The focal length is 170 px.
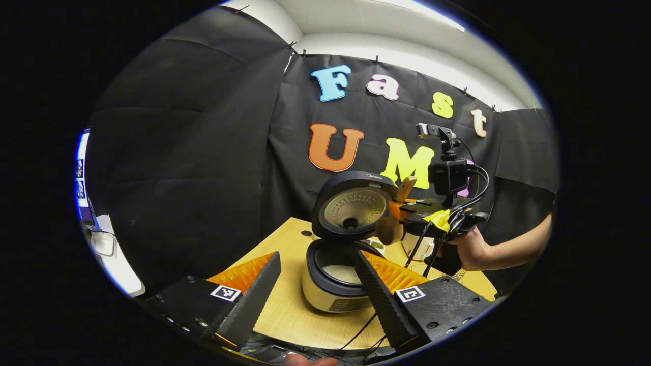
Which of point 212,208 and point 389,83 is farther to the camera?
point 389,83

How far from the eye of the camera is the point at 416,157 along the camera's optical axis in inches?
33.35

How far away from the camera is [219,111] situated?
0.570m

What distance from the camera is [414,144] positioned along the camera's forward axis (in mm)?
836

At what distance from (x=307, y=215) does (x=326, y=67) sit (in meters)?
1.093

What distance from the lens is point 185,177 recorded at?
0.520m

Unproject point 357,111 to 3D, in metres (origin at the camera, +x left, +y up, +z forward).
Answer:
(-0.194, 0.486, 0.840)

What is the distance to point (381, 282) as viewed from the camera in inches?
3.41

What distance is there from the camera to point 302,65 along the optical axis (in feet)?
2.636

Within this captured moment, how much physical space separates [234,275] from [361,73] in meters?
1.171

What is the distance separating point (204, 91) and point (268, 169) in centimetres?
62.4

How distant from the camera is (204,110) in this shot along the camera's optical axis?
49.7 centimetres

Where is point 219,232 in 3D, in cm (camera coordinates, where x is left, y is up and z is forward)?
(57.4, -29.2, 72.6)

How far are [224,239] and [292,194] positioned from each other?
0.517 m

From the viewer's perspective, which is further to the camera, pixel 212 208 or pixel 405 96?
pixel 405 96

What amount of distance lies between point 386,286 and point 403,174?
906 mm

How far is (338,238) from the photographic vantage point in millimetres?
440

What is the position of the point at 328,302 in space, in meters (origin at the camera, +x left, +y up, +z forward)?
(-0.008, -0.273, 0.250)

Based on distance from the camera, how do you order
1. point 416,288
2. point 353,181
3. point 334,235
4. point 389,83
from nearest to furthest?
point 416,288, point 353,181, point 334,235, point 389,83

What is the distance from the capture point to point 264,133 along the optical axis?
2.753 feet

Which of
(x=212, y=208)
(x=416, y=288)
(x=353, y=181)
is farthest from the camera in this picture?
(x=212, y=208)

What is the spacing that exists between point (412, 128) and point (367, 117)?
0.936ft

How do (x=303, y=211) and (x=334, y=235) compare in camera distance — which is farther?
(x=303, y=211)
